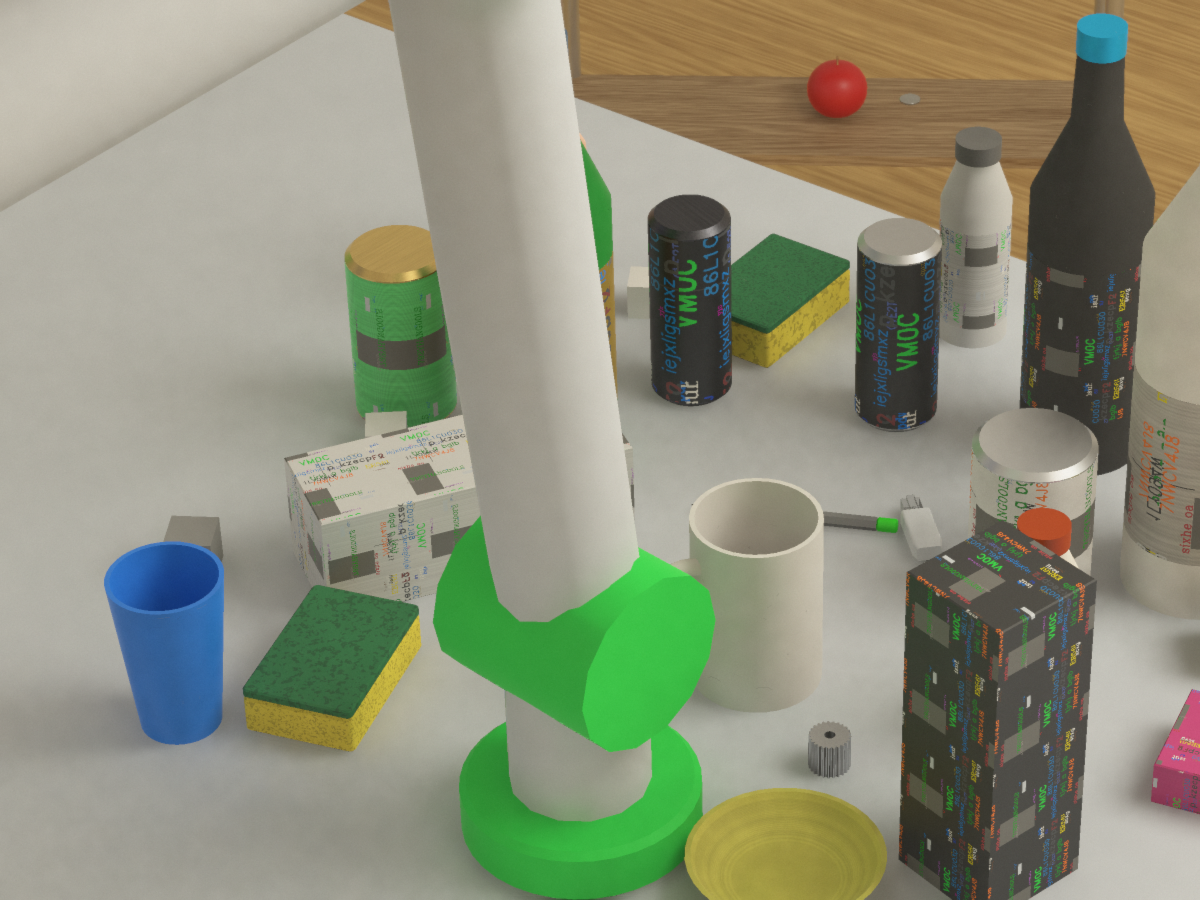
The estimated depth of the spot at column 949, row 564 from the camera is 185 cm.
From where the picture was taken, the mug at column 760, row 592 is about 202 cm away.
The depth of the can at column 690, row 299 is 228 cm.
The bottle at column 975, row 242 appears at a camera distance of 233 cm.
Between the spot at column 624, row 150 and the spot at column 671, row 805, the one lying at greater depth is the spot at column 624, row 150.
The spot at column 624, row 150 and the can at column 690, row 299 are 35 cm apart.
